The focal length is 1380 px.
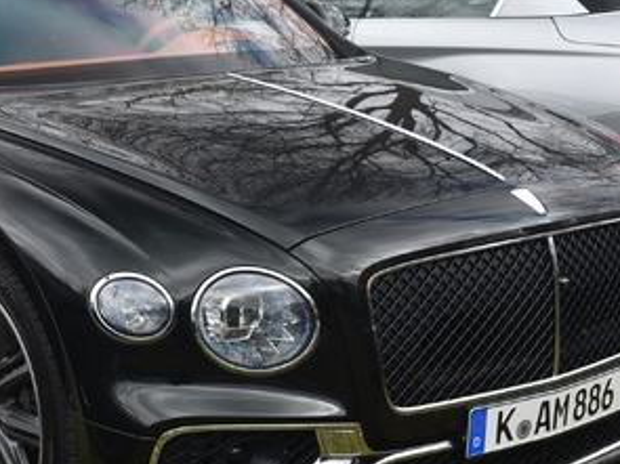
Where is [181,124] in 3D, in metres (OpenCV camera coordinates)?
(-0.33, -0.27, 3.51)

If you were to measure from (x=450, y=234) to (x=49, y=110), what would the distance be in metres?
1.19

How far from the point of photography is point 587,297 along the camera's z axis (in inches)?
131

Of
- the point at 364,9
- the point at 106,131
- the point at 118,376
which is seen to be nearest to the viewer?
the point at 118,376

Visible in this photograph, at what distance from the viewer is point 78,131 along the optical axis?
345 centimetres

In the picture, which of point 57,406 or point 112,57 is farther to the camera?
point 112,57

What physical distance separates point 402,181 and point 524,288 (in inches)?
14.5

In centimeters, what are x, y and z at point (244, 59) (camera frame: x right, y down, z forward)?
(-20, -54, 428)

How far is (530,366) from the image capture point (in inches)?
126

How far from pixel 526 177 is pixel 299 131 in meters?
0.58

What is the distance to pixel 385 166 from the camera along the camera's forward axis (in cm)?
331

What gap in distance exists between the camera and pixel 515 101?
4.22 metres

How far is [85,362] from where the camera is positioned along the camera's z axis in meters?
2.93

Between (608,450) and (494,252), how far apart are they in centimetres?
68

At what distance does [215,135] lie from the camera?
136 inches

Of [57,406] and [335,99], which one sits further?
[335,99]

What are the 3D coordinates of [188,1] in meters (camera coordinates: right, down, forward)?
(-0.40, -0.75, 4.46)

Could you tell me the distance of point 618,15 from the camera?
221 inches

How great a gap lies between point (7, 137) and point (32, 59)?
0.60 meters

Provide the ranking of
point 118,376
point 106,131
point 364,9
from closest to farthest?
point 118,376 < point 106,131 < point 364,9

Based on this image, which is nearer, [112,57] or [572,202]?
[572,202]

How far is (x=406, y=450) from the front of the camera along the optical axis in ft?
9.93

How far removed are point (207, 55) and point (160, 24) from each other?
0.19 meters
